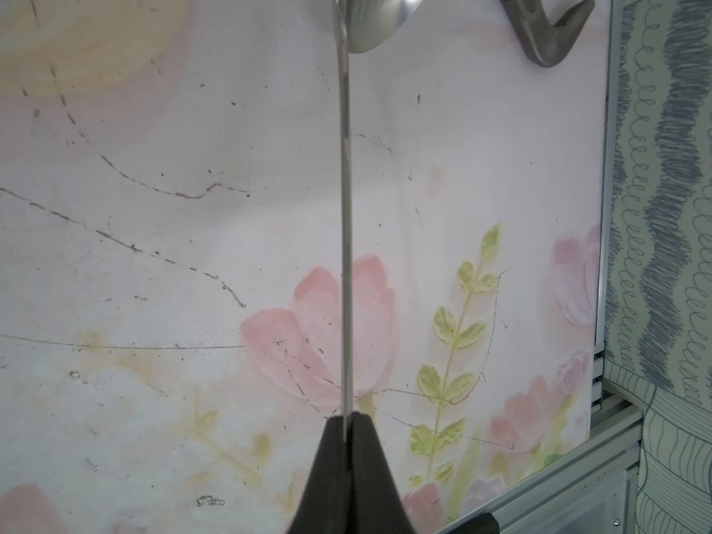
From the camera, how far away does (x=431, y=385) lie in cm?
24.3

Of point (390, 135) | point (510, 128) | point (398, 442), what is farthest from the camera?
point (398, 442)

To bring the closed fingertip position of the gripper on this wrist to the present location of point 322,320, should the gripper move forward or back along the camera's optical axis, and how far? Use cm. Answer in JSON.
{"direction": "forward", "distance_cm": 10.1}

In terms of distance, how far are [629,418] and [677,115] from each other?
0.985ft

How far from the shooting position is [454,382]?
0.822ft

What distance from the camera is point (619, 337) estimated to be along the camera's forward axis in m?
0.362

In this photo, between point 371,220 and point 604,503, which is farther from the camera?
point 604,503

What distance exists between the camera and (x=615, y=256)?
34.1cm

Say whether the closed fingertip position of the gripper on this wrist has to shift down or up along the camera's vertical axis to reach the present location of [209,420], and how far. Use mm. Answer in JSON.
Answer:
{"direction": "down", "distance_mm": 41}

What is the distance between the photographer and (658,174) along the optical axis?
0.942 ft

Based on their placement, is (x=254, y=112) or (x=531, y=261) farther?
(x=531, y=261)

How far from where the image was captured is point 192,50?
0.466 ft

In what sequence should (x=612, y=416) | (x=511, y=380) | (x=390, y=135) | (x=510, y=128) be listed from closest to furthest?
(x=390, y=135) → (x=510, y=128) → (x=511, y=380) → (x=612, y=416)

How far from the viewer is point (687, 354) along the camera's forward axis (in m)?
0.305

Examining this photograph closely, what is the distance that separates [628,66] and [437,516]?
430 mm

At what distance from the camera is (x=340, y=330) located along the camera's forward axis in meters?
0.204

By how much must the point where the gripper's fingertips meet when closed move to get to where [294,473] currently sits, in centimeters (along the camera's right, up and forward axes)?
(-4.2, -9.0, 12.1)

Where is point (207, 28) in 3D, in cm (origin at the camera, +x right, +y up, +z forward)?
(-7.3, 10.9, 14.2)

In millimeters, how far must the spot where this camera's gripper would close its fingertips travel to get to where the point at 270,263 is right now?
108

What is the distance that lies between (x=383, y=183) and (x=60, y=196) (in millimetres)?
169

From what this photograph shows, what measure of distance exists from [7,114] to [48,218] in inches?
1.71

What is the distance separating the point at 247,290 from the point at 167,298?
4.2 cm

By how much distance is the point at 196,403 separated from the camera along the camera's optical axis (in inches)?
7.14

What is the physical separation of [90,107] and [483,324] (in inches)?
10.94

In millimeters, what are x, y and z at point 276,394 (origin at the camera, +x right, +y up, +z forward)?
(-53, -78, 198)

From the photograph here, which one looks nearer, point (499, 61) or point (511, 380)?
point (499, 61)

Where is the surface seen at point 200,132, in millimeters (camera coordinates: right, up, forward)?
(-81, 65, 151)
